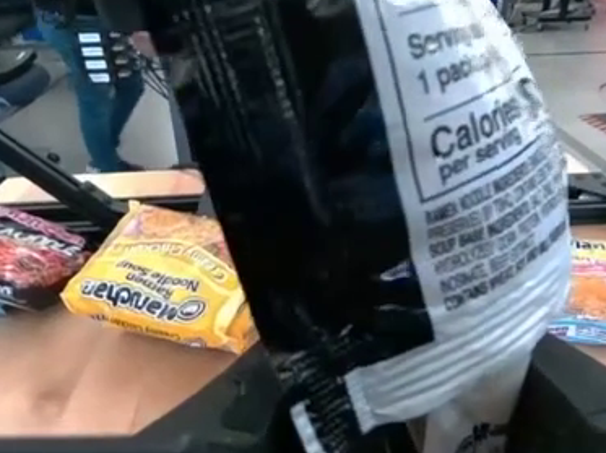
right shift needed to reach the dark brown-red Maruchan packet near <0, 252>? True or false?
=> False.
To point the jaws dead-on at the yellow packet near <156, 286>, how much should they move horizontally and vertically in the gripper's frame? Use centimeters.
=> Shift 13 centimetres left and 10 centimetres down.
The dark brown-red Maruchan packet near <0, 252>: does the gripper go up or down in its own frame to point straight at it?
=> Go down.
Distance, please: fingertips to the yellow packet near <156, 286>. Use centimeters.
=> 28 centimetres.
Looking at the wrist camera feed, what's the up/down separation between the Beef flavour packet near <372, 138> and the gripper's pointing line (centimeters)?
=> 5 centimetres up relative to the gripper axis.
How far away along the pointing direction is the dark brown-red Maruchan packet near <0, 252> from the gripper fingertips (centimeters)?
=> Roughly 30 centimetres.
